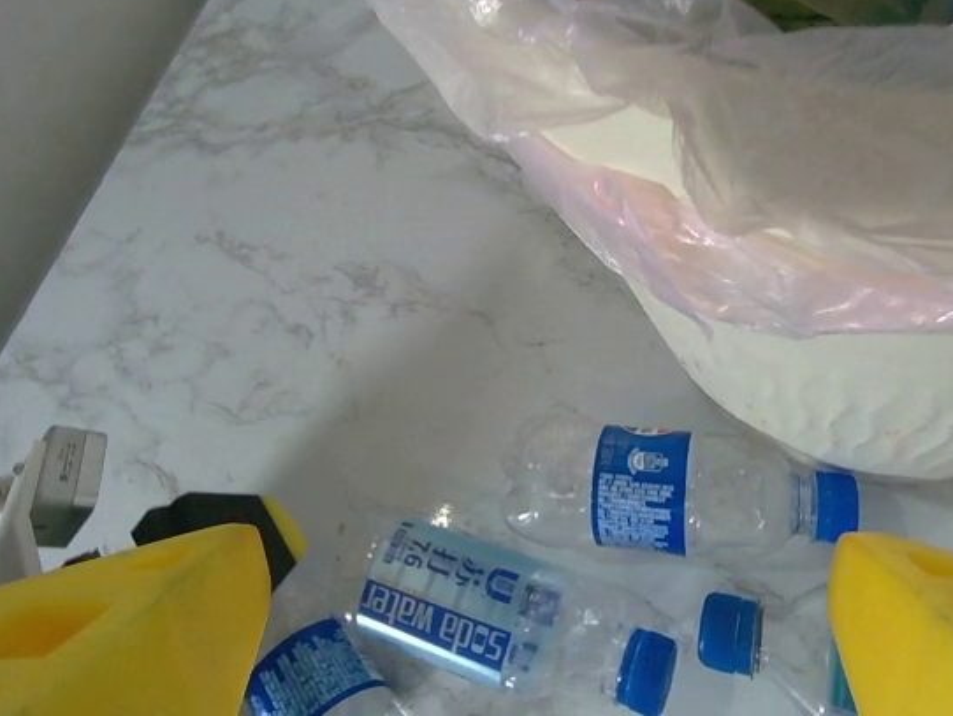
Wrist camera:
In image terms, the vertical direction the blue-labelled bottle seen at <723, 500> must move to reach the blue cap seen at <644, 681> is down.
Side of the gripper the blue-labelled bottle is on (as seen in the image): right
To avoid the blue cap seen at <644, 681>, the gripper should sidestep left.
